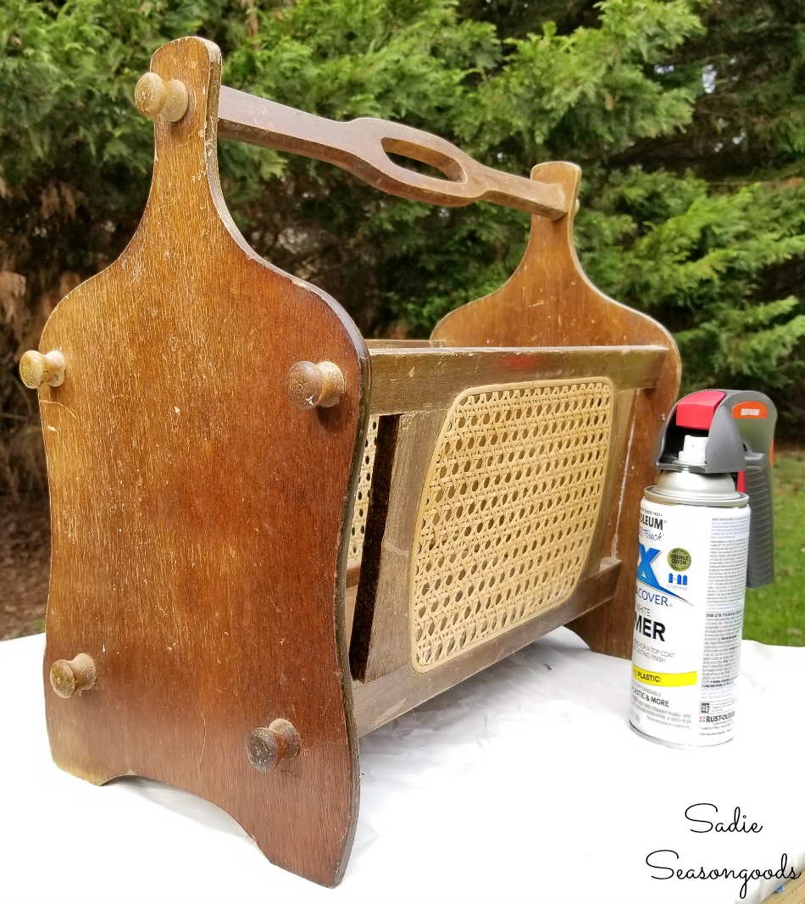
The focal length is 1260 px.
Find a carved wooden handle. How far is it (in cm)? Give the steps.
Location: (375, 159)
Endpoints: (218, 108), (565, 207)
Size in the image = √((565 − 218)² + (207 − 108)²) = 361 px
Actual size ≈ 23.1 cm
Distance from the camera = focal length × actual size / size in the image = 1260 × 23.1 / 361 = 80.6 cm
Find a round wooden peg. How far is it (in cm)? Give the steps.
Location: (314, 385)
Endpoints: (285, 385), (346, 385)
Size in the image = 346 − 285 = 61 px
Actual size ≈ 2.9 cm
Distance from the camera = focal length × actual size / size in the image = 1260 × 2.9 / 61 = 59.9 cm
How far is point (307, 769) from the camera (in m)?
0.642
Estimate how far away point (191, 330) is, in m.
0.657
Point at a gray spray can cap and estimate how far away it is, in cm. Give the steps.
Location: (730, 455)
Endpoints: (702, 390), (774, 578)
Size in the image = √((774 − 702)² + (578 − 390)²) = 201 px
Actual size ≈ 12.6 cm
Distance from the camera = focal length × actual size / size in the image = 1260 × 12.6 / 201 = 79.0 cm
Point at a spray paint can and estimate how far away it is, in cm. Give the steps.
Location: (700, 566)
Endpoints: (673, 745), (727, 392)
Size in the image = √((727 − 673)² + (745 − 392)²) = 357 px
Actual size ≈ 21.1 cm
Distance from the camera = focal length × actual size / size in the image = 1260 × 21.1 / 357 = 74.5 cm
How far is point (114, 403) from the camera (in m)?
0.691
